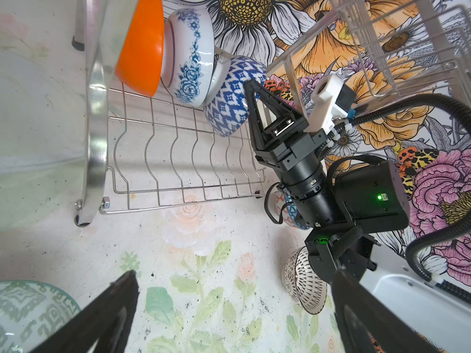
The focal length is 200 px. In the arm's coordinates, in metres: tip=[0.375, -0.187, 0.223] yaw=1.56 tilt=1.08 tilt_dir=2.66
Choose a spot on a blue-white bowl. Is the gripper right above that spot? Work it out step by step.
Blue-white bowl: at (226, 112)
Spot straight below the gripper: (120, 275)
Error right in the picture ≈ 0.055 m
Error up in the picture ≈ 0.180 m
Picture right, in the arm's axes = (cos(yaw), sin(yaw)) = (cos(1.56), sin(1.56)) = (0.011, 1.000)
Picture up, in the arm's axes = (-sin(yaw), cos(yaw)) = (-1.000, 0.011)
Move = error right × picture right + error up × picture up = 0.055 × (0.011, 1.000) + 0.180 × (-1.000, 0.011) = (-0.179, 0.057) m
Target = tip + move = (0.375, -0.187) + (-0.179, 0.057) = (0.196, -0.130) m
Distance to move = √((-0.179)² + 0.057²) = 0.188 m
Lined up (within 0.02 m)? 0.188 ≥ 0.02, so no
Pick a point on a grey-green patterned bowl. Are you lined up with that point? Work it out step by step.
Grey-green patterned bowl: at (12, 313)
Spot straight below the gripper: (120, 275)
Error right in the picture ≈ -0.082 m
Error up in the picture ≈ -0.025 m
Picture right, in the arm's axes = (cos(yaw), sin(yaw)) = (cos(1.56), sin(1.56)) = (0.011, 1.000)
Picture up, in the arm's axes = (-sin(yaw), cos(yaw)) = (-1.000, 0.011)
Move = error right × picture right + error up × picture up = -0.082 × (0.011, 1.000) + (-0.025) × (-1.000, 0.011) = (0.024, -0.082) m
Target = tip + move = (0.375, -0.187) + (0.024, -0.082) = (0.399, -0.269) m
Distance to move = √(0.024² + (-0.082)²) = 0.085 m
Lined up (within 0.02 m)? 0.085 ≥ 0.02, so no
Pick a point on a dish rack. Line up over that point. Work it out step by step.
Dish rack: at (200, 174)
Spot straight below the gripper: (120, 275)
Error right in the picture ≈ 0.096 m
Error up in the picture ≈ 0.150 m
Picture right, in the arm's axes = (cos(yaw), sin(yaw)) = (cos(1.56), sin(1.56)) = (0.011, 1.000)
Picture up, in the arm's axes = (-sin(yaw), cos(yaw)) = (-1.000, 0.011)
Move = error right × picture right + error up × picture up = 0.096 × (0.011, 1.000) + 0.150 × (-1.000, 0.011) = (-0.149, 0.098) m
Target = tip + move = (0.375, -0.187) + (-0.149, 0.098) = (0.226, -0.089) m
Distance to move = √((-0.149)² + 0.098²) = 0.178 m
Lined up to begin with (within 0.02 m)? 0.178 ≥ 0.02, so no
